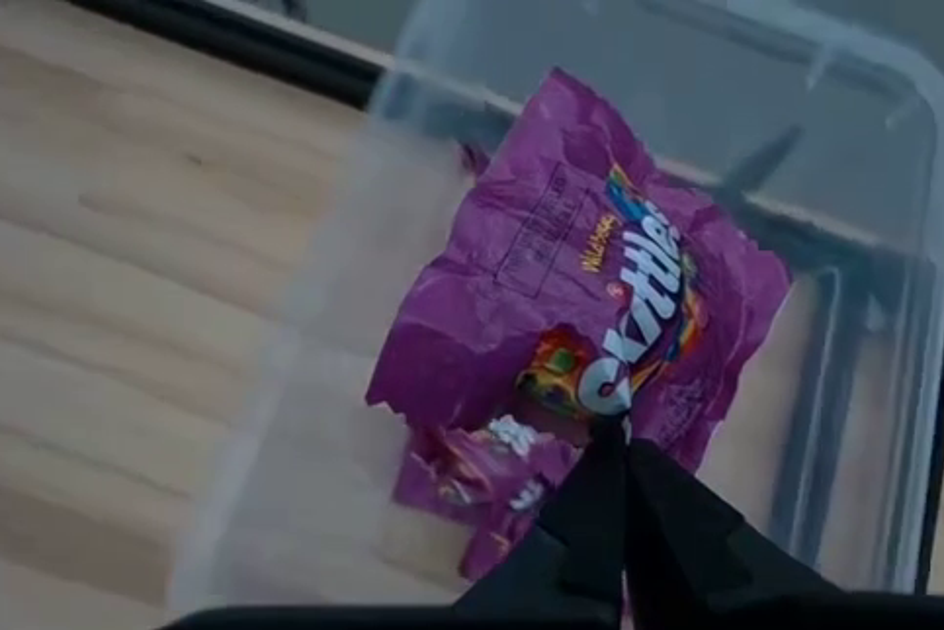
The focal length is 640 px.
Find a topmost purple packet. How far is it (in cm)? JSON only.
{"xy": [593, 302], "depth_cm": 9.8}
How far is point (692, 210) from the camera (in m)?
0.116
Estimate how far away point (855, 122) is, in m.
0.243
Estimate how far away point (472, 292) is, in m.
0.096
